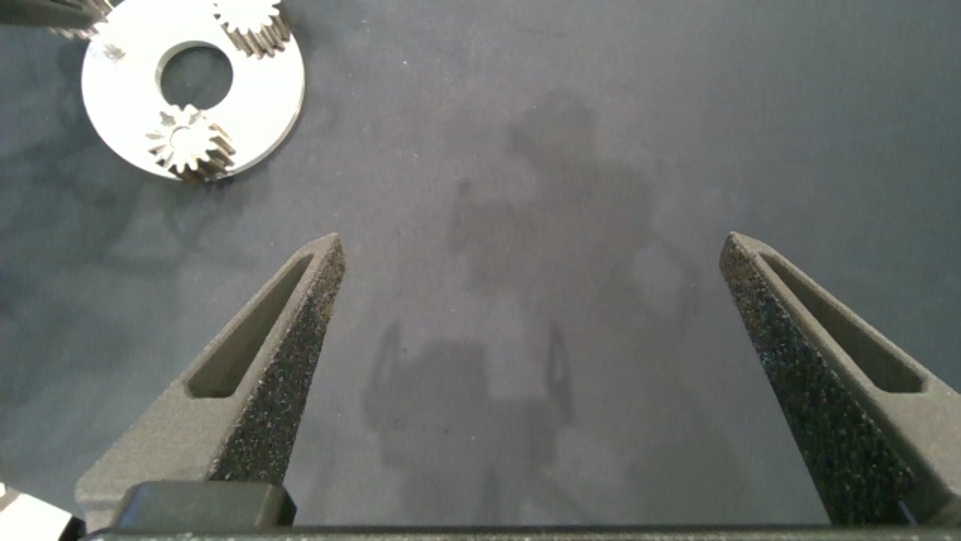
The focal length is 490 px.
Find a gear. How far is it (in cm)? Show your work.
Position in the image: (191, 149)
Opposite edges: (161, 126), (225, 167)
Size in the image = √((225 − 161)² + (167 − 126)²) = 76 px
Real size ≈ 4.5 cm
Depth = focal length × real size ÷ size in the image = 490 × 4.5 ÷ 76 = 29.0 cm
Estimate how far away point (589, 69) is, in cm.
34.8
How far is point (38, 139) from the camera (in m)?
0.312
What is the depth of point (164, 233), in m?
0.312
